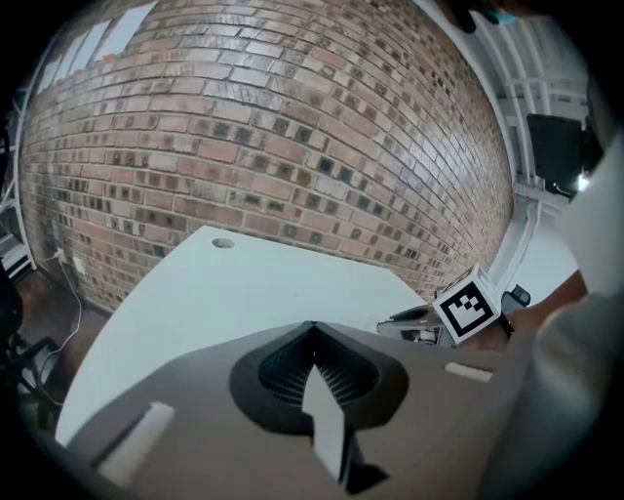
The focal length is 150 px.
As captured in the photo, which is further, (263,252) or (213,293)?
(263,252)

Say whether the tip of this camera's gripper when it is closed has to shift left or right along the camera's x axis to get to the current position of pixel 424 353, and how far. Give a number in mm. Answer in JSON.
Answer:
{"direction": "right", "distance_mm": 50}

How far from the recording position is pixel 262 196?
42.4 centimetres

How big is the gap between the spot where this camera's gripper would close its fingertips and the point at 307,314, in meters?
0.150

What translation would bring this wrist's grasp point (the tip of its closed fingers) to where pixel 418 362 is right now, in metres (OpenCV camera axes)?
(0.041, -0.002, -0.062)

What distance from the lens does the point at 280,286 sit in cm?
29.0

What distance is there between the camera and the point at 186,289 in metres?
0.187

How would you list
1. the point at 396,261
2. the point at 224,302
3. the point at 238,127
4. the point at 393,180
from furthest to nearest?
the point at 396,261 > the point at 393,180 > the point at 238,127 > the point at 224,302

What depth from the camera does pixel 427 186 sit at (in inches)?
21.60

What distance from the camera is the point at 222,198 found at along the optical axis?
1.293 ft

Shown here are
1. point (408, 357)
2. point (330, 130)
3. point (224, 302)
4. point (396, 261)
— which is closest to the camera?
point (408, 357)

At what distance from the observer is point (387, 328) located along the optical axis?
220mm

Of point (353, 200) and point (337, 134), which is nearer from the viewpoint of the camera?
point (337, 134)

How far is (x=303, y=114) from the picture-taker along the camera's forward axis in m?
0.342

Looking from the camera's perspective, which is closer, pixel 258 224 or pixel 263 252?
pixel 263 252

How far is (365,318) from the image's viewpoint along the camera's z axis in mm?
286

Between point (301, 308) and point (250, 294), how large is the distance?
3.76 inches

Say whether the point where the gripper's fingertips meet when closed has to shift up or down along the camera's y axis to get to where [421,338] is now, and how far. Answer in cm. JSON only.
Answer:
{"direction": "down", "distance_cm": 8.0}

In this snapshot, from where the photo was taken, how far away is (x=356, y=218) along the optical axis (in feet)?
1.751

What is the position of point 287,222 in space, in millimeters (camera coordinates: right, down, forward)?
(-77, -91, 478)

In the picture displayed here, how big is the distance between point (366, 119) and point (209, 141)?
496mm

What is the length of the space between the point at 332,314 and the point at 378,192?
473 millimetres

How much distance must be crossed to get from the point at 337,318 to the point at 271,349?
0.222 metres

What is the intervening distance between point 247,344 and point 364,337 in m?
0.069

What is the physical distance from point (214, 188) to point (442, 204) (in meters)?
1.036

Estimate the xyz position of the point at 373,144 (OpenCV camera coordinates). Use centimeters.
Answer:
(22.1, -36.7, 42.2)

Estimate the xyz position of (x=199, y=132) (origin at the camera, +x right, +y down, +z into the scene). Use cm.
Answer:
(-31.6, -33.4, 29.0)
